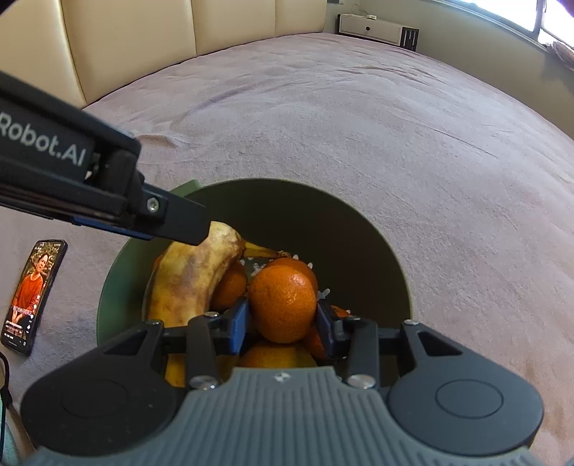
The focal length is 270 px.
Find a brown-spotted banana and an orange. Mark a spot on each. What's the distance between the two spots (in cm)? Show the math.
Brown-spotted banana: pixel (189, 276), depth ≈ 13.8 cm
Orange: pixel (283, 301), depth ≈ 12.8 cm
Gap in the image plane ≈ 5.1 cm
Depth gap = 13.8 - 12.8 = 1.0 cm
Straight-line distance = √(gap in the image plane² + depth gap²) = √(5.1² + 1.0²) = 5.2 cm
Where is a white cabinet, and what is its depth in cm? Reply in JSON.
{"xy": [369, 25], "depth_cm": 126.6}
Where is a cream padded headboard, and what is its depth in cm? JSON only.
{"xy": [143, 36], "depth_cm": 60.0}
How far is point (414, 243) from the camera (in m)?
0.258
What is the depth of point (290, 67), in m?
0.654
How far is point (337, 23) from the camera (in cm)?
140.1
